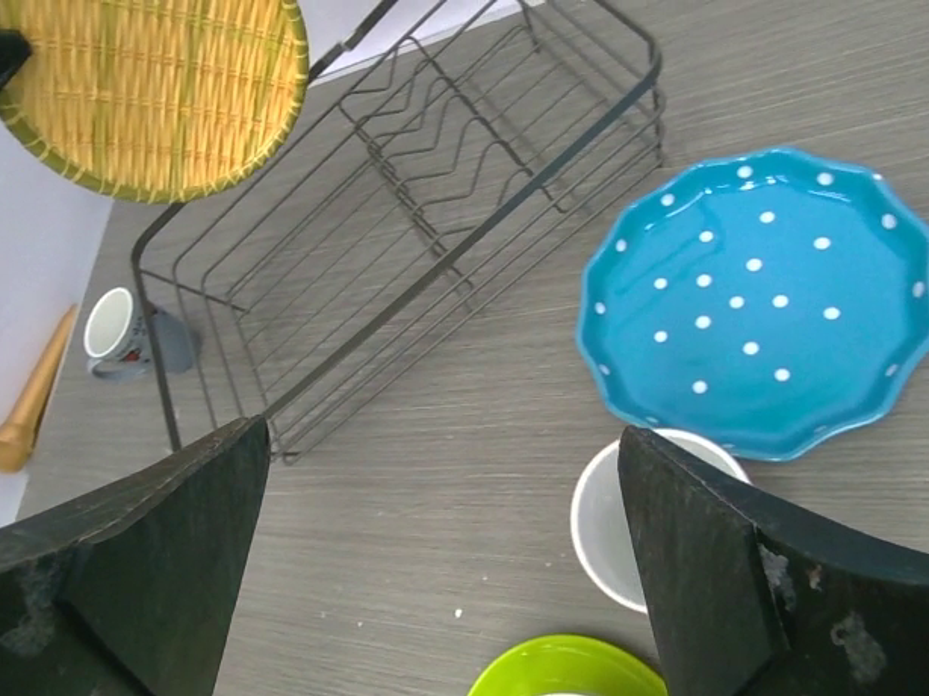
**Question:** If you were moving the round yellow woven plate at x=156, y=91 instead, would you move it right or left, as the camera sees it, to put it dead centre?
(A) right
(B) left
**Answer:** (A)

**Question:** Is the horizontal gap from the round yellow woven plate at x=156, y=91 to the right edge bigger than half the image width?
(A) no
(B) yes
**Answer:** (B)

